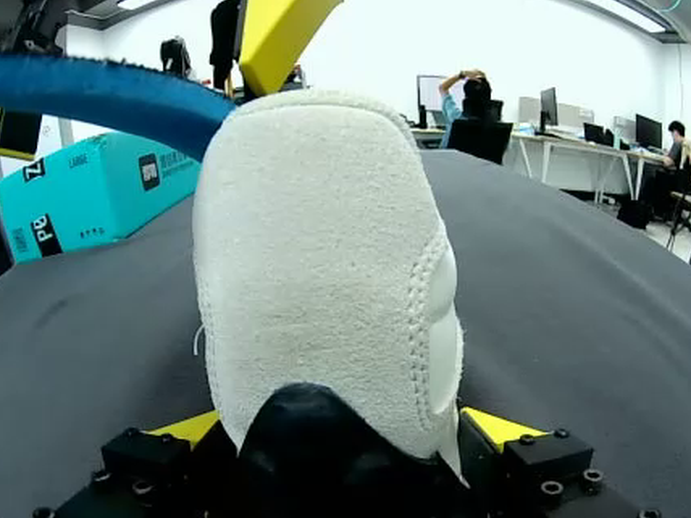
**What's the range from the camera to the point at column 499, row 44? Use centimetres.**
274.6 centimetres

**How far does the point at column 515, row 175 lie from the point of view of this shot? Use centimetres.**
61.9 centimetres

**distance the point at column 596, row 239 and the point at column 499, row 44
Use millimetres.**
3549 millimetres

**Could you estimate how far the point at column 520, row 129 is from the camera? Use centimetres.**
268.4 centimetres

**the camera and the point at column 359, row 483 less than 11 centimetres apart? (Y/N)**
Y

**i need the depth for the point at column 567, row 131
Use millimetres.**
2812 millimetres

